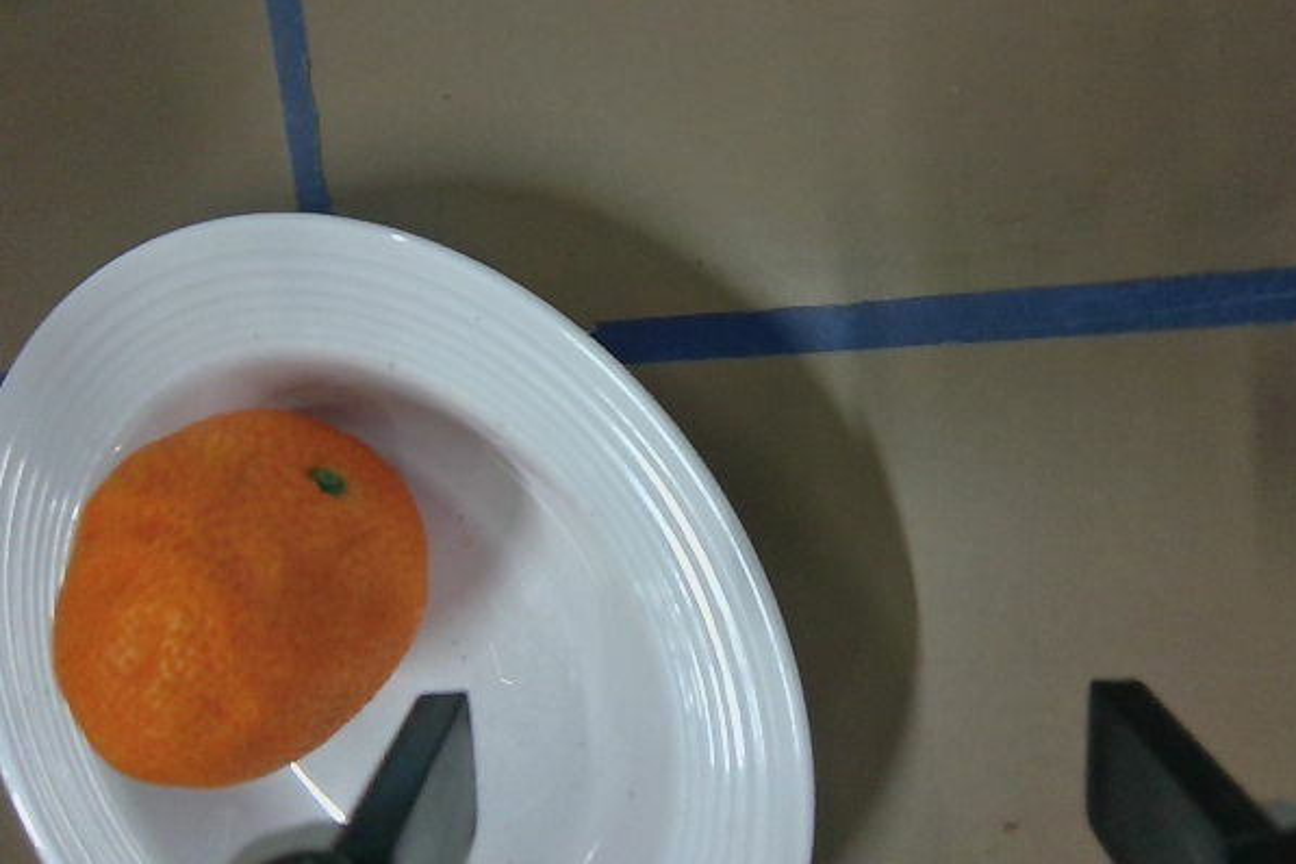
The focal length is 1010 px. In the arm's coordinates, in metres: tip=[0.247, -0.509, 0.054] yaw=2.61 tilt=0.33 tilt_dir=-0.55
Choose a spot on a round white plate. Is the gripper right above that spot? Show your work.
Round white plate: at (604, 624)
Spot straight below the gripper: (843, 587)
Error right in the picture ≈ -0.051 m
Error up in the picture ≈ -0.009 m
Picture right, in the arm's axes = (cos(yaw), sin(yaw)) = (cos(2.61), sin(2.61)) = (-0.862, 0.507)
Picture up, in the arm's axes = (-sin(yaw), cos(yaw)) = (-0.507, -0.862)
Move = error right × picture right + error up × picture up = -0.051 × (-0.862, 0.507) + (-0.009) × (-0.507, -0.862) = (0.049, -0.018) m
Target = tip + move = (0.247, -0.509) + (0.049, -0.018) = (0.296, -0.527) m
Distance to move = √(0.049² + (-0.018)²) = 0.052 m
Lined up (within 0.02 m)? 0.052 ≥ 0.02, so no
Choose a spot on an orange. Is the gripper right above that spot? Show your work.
Orange: at (248, 576)
Spot straight below the gripper: (843, 587)
Error right in the picture ≈ -0.095 m
Error up in the picture ≈ 0.016 m
Picture right, in the arm's axes = (cos(yaw), sin(yaw)) = (cos(2.61), sin(2.61)) = (-0.862, 0.507)
Picture up, in the arm's axes = (-sin(yaw), cos(yaw)) = (-0.507, -0.862)
Move = error right × picture right + error up × picture up = -0.095 × (-0.862, 0.507) + 0.016 × (-0.507, -0.862) = (0.074, -0.062) m
Target = tip + move = (0.247, -0.509) + (0.074, -0.062) = (0.321, -0.571) m
Distance to move = √(0.074² + (-0.062)²) = 0.097 m
Lined up (within 0.02 m)? 0.097 ≥ 0.02, so no
